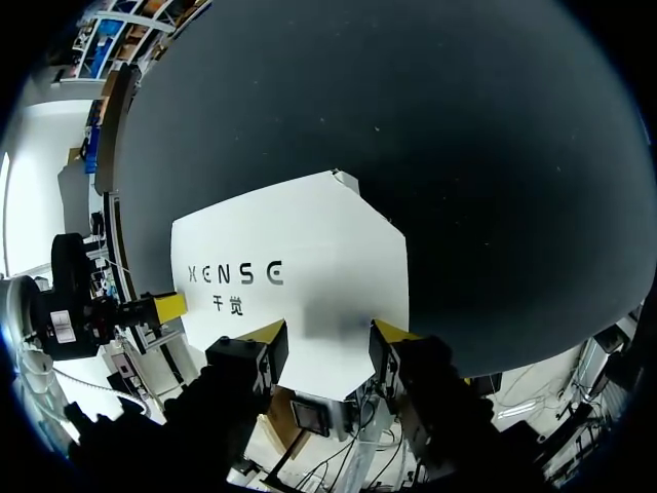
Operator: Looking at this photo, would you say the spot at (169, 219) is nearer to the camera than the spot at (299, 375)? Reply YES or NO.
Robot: NO
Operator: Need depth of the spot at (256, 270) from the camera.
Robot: approx. 0.146 m
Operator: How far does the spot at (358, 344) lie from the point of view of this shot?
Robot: approx. 0.119 m
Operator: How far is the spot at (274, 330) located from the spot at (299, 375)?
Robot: approx. 0.066 m
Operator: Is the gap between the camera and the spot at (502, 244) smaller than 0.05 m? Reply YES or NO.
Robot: NO
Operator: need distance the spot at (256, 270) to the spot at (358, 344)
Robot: approx. 0.085 m
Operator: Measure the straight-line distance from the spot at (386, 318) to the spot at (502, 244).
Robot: approx. 0.100 m
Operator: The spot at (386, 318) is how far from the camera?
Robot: approx. 0.113 m
